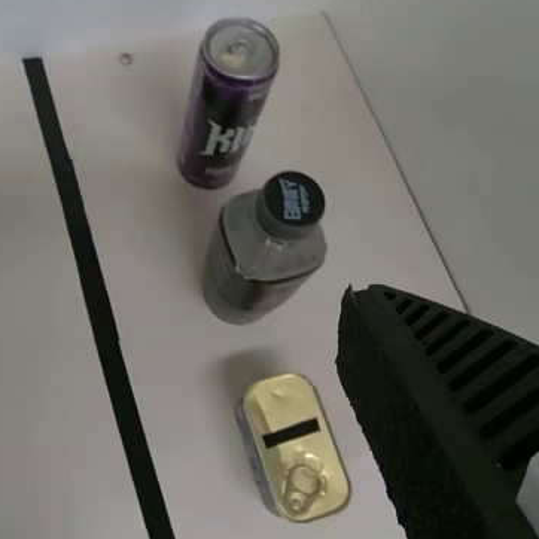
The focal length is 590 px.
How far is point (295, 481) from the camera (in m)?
0.40
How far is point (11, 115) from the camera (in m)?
0.54
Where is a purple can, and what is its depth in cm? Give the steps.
Location: (238, 51)
Edges: (189, 95), (261, 111)
Size in the image = sqrt((261 - 189)^2 + (111 - 95)^2) = 74 px
True size: about 5.4 cm
Depth = focal length * true size / size in the image = 590 * 5.4 / 74 = 43.1 cm
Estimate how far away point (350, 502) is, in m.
0.45
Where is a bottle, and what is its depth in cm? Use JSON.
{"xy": [268, 244], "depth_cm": 36.6}
